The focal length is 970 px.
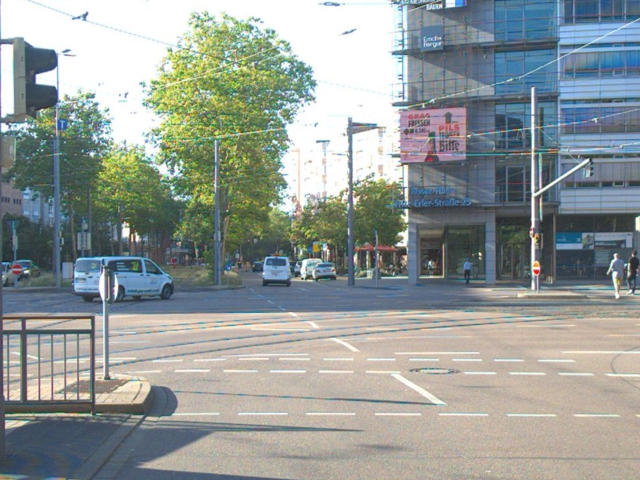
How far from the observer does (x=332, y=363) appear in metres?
15.3

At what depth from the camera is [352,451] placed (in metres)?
8.06

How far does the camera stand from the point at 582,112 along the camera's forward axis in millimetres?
60633

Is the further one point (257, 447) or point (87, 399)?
point (87, 399)

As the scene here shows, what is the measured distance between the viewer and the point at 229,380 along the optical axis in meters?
12.9

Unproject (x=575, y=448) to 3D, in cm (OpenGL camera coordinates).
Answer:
(218, -169, -825)

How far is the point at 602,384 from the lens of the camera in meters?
12.8

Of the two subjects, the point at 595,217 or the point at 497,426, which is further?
the point at 595,217

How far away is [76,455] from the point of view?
7772mm

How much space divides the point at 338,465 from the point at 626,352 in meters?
10.7

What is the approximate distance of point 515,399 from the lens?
1126 cm

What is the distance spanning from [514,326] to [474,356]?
280 inches

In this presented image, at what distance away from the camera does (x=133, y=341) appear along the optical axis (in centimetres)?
1979

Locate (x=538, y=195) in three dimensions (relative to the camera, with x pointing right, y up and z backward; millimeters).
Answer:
(13094, 2560, -58335)

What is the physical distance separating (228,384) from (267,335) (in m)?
8.91

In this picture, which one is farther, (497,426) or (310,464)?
(497,426)

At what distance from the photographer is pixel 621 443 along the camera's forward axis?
8.47 m

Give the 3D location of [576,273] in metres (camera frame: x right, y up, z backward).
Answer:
(16.54, -2.06, -62.67)

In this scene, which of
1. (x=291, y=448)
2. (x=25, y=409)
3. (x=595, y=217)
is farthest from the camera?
(x=595, y=217)

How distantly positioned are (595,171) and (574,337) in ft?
139

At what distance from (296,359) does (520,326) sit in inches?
348

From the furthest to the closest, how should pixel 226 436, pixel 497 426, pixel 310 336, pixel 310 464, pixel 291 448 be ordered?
1. pixel 310 336
2. pixel 497 426
3. pixel 226 436
4. pixel 291 448
5. pixel 310 464

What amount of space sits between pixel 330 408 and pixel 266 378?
2.99 m
